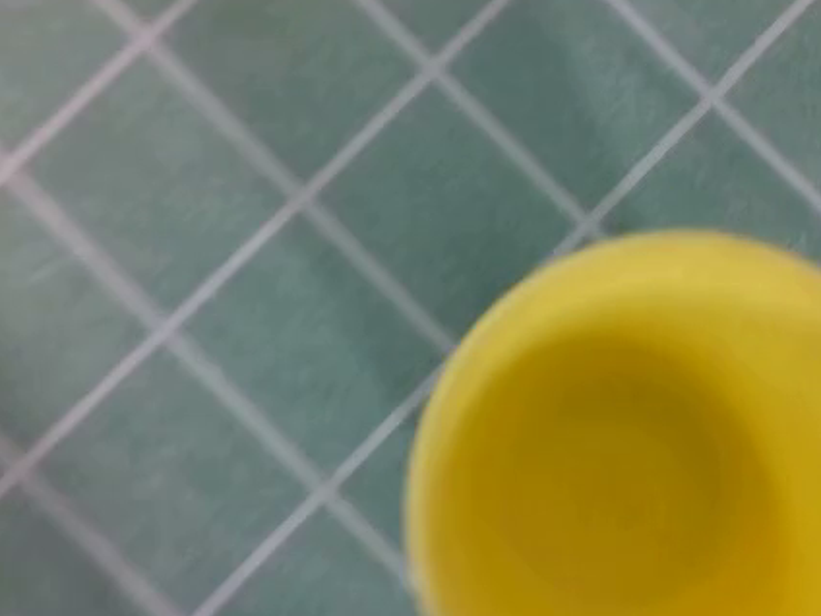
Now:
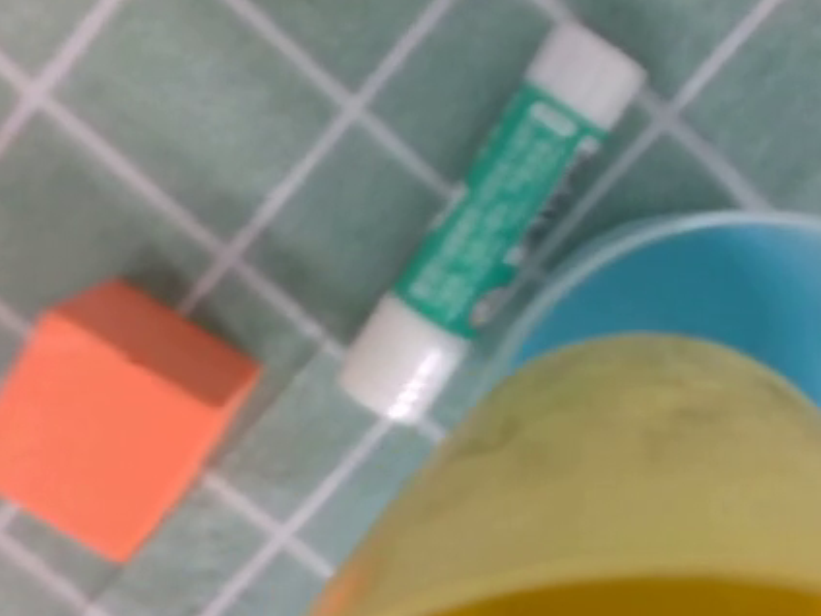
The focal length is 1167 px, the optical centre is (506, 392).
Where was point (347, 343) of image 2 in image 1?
out of view
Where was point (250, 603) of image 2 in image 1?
out of view
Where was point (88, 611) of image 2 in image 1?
out of view
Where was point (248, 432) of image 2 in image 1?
out of view
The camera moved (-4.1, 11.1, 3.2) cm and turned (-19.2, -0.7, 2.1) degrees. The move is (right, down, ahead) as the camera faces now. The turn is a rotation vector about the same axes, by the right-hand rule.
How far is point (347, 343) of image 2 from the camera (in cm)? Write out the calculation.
Match in image 1: out of view, so can't triangulate
Depth by eye ≈ 26.7 cm
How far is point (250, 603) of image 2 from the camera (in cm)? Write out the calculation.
Match in image 1: out of view, so can't triangulate
Depth by eye ≈ 28.3 cm
